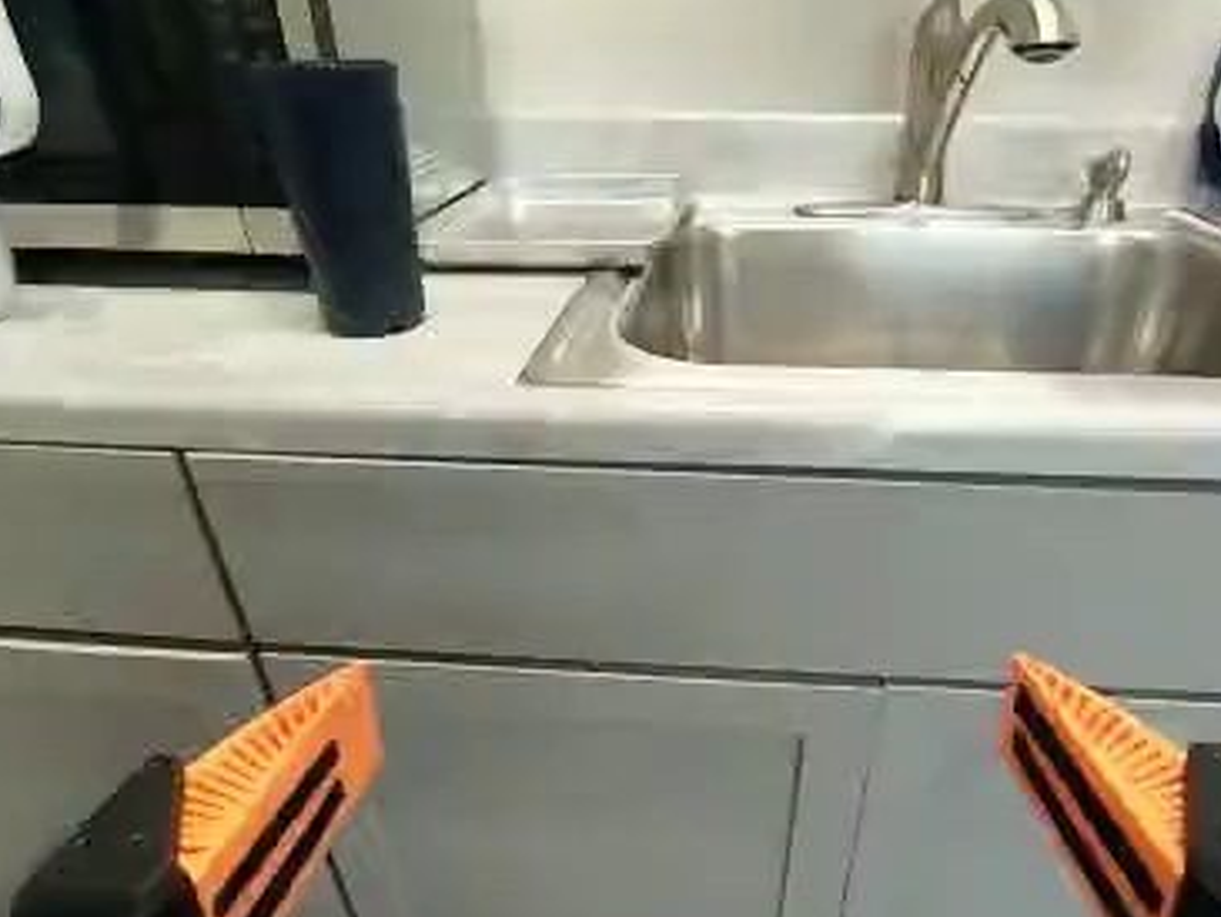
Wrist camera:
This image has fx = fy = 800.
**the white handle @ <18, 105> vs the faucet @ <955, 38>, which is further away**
The faucet, I'd say.

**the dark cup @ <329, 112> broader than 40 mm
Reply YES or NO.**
YES

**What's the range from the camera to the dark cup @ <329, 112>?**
48.0 cm.

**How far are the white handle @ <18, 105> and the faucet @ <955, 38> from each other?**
I'd say 77.1 cm.

